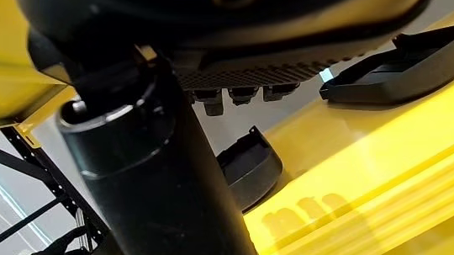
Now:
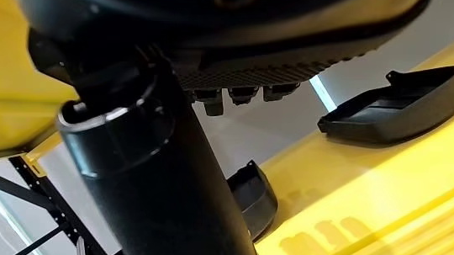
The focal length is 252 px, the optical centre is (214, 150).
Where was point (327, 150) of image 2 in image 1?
[328, 116]
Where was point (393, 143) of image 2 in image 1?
[396, 104]
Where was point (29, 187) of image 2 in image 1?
[24, 158]
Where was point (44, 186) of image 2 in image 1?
[40, 158]
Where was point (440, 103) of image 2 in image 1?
[448, 62]
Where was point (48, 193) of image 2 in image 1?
[44, 165]
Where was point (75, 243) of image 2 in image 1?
[73, 215]
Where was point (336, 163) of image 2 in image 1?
[338, 127]
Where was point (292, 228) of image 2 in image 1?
[295, 189]
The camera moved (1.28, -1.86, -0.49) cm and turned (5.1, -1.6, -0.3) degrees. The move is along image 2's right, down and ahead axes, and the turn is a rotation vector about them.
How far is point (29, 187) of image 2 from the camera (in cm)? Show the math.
Match in image 1: (24, 158)
Lens distortion: small
Corrected for the turn = (24, 158) rotated by (-5.1, 1.6, 0.3) degrees = (34, 179)
Shift in y = 179 − 187 = -8 px, too small to triangulate
Estimated depth ≈ 66.1 cm
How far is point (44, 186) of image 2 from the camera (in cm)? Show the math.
Match in image 1: (40, 158)
Lens distortion: small
Corrected for the turn = (40, 158) rotated by (-5.1, 1.6, 0.3) degrees = (49, 179)
Shift in y = 179 − 186 = -7 px, too small to triangulate
Estimated depth ≈ 66.7 cm
